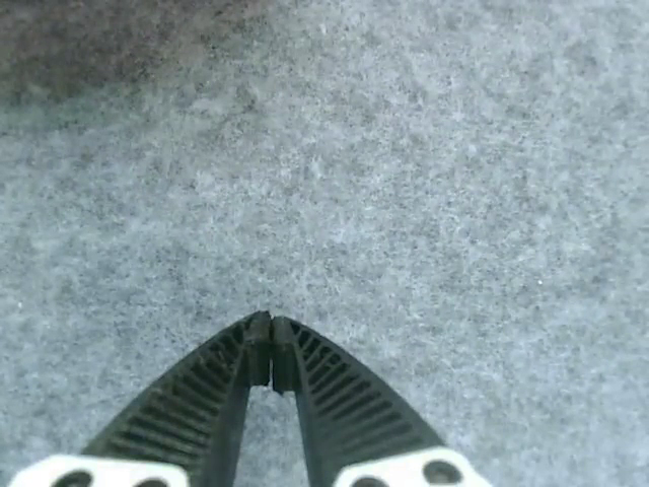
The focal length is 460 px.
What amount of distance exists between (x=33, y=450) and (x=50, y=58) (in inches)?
5.23

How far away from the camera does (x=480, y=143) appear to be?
15.4 centimetres

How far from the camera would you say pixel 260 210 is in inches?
6.03

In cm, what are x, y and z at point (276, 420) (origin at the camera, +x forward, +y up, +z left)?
(13.8, -5.3, 1.7)

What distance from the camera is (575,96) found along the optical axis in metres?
0.155

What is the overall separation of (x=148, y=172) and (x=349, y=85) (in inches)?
2.96

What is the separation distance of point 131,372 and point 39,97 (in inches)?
4.00

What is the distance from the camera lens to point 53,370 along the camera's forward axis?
146 mm

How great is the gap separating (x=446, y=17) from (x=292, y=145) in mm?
71

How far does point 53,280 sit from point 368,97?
122mm

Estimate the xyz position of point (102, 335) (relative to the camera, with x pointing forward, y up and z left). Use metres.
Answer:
(0.148, -0.029, 0.073)

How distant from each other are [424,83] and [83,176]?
0.121 metres

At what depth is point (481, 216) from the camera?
0.150 meters

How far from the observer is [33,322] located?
0.488ft

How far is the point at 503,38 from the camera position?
0.160 meters

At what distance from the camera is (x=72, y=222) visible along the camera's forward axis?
0.505ft

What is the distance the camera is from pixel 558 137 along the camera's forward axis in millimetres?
153

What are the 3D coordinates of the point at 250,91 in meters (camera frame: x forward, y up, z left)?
(0.160, 0.053, 0.028)
